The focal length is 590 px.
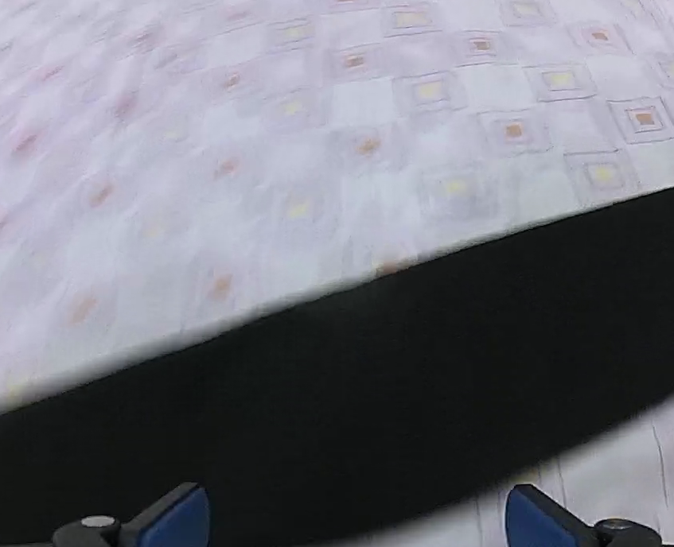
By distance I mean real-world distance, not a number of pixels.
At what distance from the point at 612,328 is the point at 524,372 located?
4.8cm

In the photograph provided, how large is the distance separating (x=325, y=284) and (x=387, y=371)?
2.11 inches

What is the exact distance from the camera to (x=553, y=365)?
0.24 meters

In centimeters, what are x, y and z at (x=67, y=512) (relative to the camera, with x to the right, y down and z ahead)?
(-12.9, 10.7, 24.0)

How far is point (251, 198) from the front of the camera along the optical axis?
0.32 m

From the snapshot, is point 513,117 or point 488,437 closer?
point 488,437

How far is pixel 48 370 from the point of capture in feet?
0.92

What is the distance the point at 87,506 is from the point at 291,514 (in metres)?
0.10

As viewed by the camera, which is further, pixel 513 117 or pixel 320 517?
pixel 513 117

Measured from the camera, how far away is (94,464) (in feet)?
0.82

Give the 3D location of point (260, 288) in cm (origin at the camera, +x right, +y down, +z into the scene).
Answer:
(-3.7, 0.7, 28.4)

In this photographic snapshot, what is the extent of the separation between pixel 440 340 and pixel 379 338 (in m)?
0.03

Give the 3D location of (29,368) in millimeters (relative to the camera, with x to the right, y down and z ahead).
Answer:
(-165, 45, 282)

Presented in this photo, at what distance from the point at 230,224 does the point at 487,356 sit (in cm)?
14.8

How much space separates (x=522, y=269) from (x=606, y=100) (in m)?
0.14

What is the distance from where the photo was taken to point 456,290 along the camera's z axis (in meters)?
0.27

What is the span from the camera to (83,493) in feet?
0.80

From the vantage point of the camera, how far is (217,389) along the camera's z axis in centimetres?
26.1

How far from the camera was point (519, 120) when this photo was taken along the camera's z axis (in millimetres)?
316

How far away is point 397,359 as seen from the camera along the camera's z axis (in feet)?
0.84
